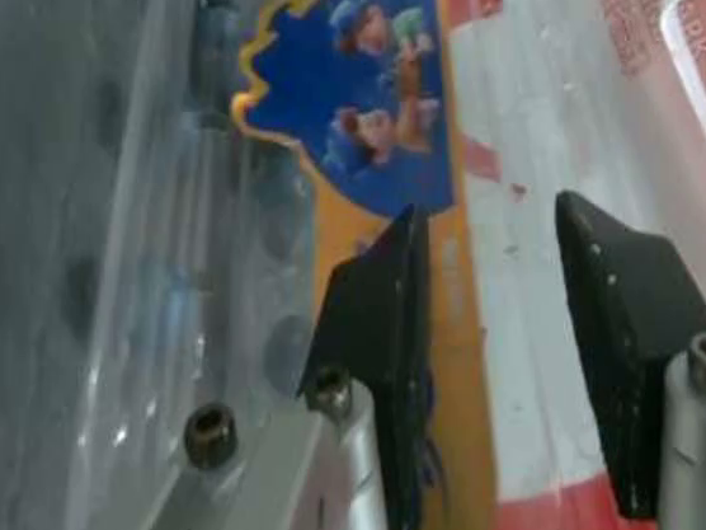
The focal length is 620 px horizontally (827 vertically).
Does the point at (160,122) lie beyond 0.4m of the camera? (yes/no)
no

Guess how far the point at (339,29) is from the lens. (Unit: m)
0.159

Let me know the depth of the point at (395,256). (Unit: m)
0.114

